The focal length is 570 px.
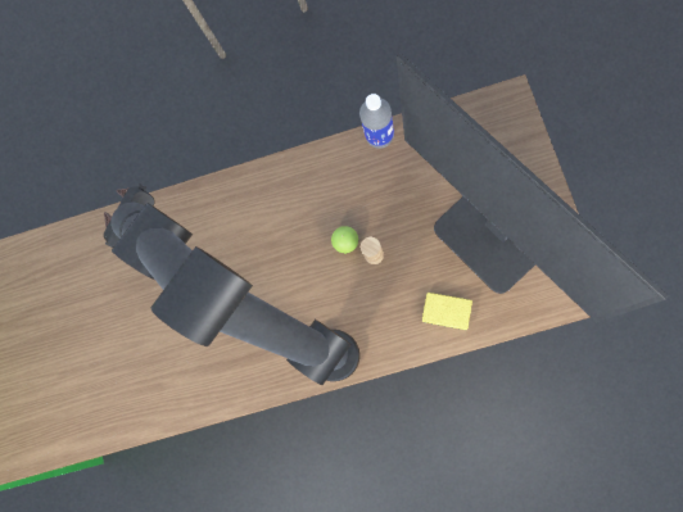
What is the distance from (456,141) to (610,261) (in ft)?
1.055

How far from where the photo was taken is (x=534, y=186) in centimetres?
84.8

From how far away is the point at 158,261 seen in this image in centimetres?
77.3

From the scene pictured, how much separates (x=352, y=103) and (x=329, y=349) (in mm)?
1394

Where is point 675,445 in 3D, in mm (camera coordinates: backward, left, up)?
(-1783, -1066, -605)

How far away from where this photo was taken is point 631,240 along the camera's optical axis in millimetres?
1936

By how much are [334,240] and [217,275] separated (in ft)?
1.987

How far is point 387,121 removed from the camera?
1.225 metres

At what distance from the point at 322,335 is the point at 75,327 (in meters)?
0.683

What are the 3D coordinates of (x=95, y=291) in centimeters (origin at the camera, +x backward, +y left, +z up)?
(-137.1, 58.5, -8.5)

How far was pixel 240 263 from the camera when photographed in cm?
133.2

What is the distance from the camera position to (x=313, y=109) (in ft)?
7.270

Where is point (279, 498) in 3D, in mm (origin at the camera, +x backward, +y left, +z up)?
(-1932, 211, -824)

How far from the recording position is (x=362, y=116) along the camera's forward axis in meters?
1.227

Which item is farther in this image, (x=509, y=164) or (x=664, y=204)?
(x=664, y=204)

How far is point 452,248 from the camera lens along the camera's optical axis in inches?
49.42

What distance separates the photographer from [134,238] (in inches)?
34.35

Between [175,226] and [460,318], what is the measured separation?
62.8 cm

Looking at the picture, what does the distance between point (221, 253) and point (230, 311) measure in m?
0.669
